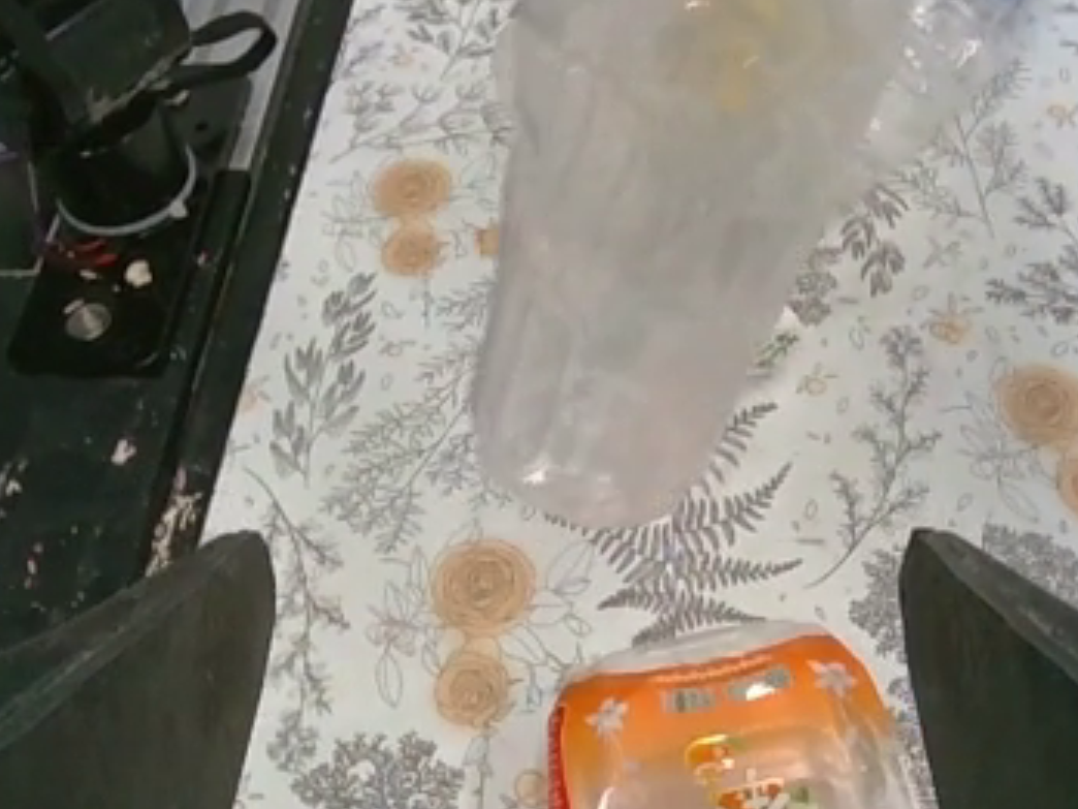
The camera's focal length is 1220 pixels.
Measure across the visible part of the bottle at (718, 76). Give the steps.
Real span ≈ 6.5 cm
Edge pixels: (516, 14), (868, 122)
Span in pixels = √((868 − 516)² + (122 − 14)²) = 368 px
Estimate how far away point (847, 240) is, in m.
0.550
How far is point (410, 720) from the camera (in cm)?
42.9
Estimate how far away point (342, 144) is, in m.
0.603
